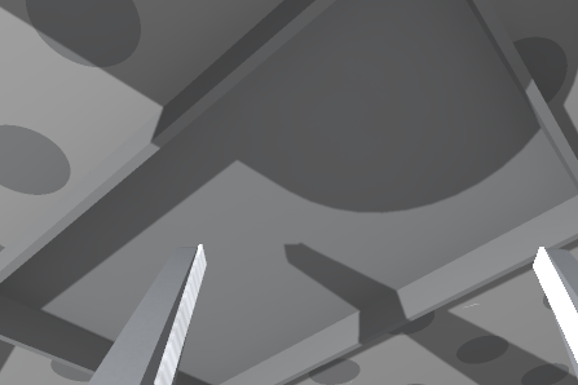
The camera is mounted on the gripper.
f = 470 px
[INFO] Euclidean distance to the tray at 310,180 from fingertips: 0.028 metres
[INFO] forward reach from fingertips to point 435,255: 0.027 metres
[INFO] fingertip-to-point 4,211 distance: 0.103 metres
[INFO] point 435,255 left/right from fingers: 0.025 metres to the right
